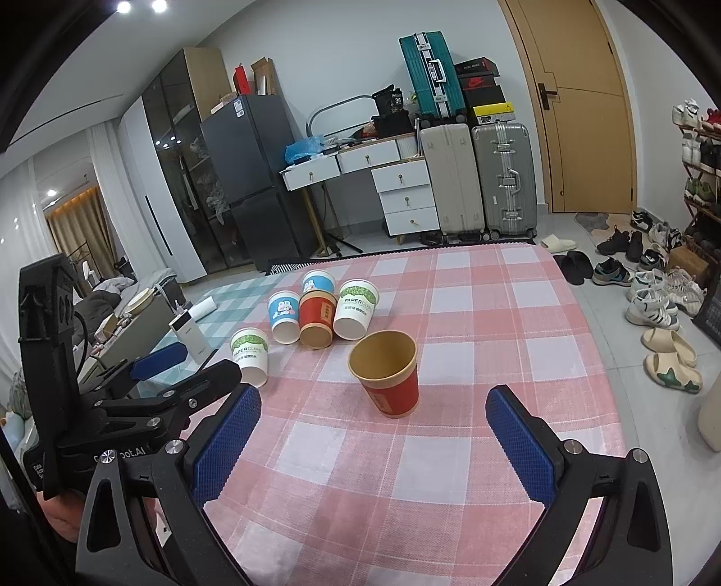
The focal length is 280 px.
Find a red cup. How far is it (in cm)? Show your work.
Pixel: (381, 361)
Edges: (381, 331), (385, 415)
Size in pixels = √((385 − 381)² + (415 − 331)²) = 84 px
Real size ≈ 9.8 cm
Depth = focal length × real size ÷ size in pixels = 280 × 9.8 ÷ 84 = 32.7 cm
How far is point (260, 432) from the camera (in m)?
0.33
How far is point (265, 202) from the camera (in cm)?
187.2
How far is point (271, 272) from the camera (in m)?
2.14
